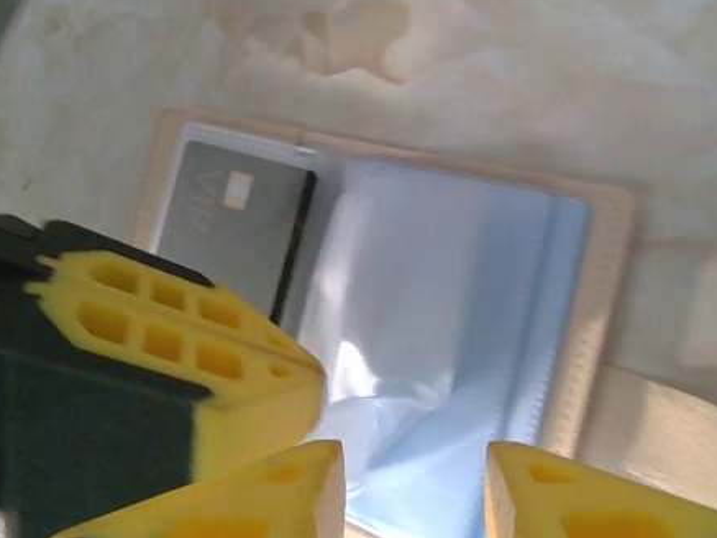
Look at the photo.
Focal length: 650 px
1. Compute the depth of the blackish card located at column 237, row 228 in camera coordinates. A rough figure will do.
Roughly 0.21 metres.
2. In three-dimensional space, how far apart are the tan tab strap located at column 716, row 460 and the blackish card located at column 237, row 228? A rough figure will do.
roughly 0.15 metres
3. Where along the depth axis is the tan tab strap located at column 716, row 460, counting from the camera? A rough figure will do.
0.14 metres.
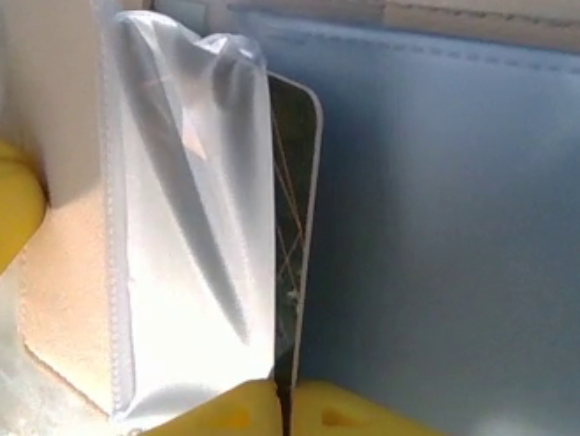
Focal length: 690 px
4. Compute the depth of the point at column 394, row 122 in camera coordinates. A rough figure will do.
Roughly 0.10 metres.
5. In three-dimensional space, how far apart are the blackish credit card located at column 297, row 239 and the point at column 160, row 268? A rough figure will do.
roughly 0.04 metres
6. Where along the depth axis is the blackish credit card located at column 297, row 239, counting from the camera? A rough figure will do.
0.11 metres.
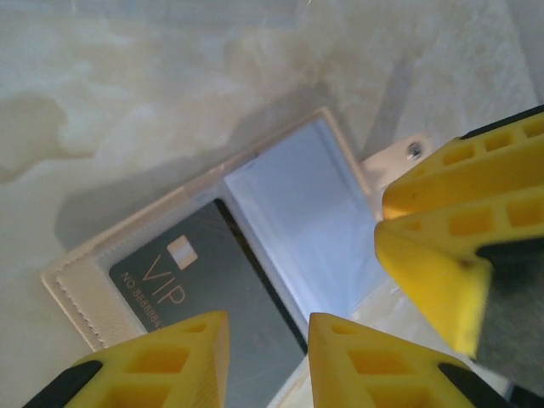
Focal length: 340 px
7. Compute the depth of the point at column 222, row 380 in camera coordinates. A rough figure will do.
Roughly 0.08 metres.
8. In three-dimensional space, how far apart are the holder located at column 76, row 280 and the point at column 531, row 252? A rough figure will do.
roughly 0.13 metres
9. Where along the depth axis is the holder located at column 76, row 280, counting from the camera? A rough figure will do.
0.11 metres.
